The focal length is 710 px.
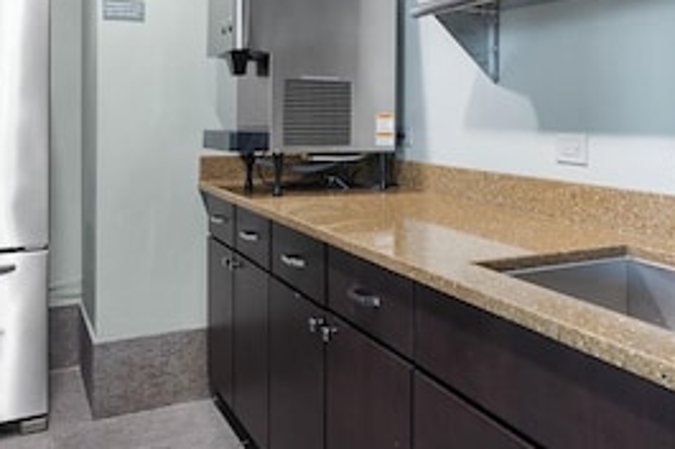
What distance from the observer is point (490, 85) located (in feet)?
7.22

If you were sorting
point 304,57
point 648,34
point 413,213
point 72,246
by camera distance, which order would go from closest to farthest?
point 648,34 → point 413,213 → point 304,57 → point 72,246

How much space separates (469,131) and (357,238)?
868 millimetres

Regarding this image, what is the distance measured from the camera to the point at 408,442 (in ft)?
4.81

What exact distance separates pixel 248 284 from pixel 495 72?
41.7 inches

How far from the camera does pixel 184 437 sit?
9.28 feet

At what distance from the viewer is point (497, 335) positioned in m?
1.16

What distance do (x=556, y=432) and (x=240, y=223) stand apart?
1.63 m

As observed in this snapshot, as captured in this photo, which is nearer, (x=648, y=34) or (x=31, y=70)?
(x=648, y=34)

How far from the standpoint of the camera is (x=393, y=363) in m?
1.50

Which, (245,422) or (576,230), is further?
(245,422)

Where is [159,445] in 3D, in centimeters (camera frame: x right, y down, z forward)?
(-61, 74, 278)

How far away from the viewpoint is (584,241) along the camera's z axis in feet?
5.14

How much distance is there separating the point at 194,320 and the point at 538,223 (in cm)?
171

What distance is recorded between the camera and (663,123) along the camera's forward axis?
1.57 metres

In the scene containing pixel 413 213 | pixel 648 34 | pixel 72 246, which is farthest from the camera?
pixel 72 246

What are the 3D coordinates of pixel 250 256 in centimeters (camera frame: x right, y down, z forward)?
(-27, 8, 242)

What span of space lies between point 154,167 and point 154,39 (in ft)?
1.69

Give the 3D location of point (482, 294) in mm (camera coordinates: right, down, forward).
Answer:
(234, 104, 1144)

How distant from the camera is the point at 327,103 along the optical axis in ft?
8.48

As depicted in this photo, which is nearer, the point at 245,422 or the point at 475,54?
the point at 475,54

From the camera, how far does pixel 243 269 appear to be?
251 centimetres

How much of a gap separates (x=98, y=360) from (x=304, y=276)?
1.36 m
